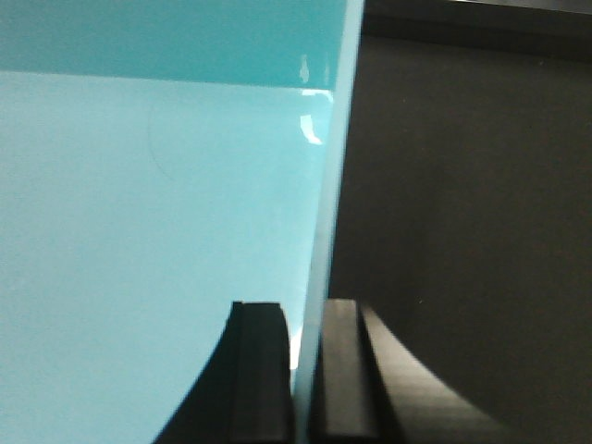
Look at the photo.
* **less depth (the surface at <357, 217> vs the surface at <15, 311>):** surface at <15, 311>
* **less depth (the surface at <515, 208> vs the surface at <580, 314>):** surface at <580, 314>
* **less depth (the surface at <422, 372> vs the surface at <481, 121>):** surface at <422, 372>
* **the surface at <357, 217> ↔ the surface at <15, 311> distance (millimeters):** 438
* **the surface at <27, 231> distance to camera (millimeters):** 217
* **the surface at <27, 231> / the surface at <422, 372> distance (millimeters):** 201
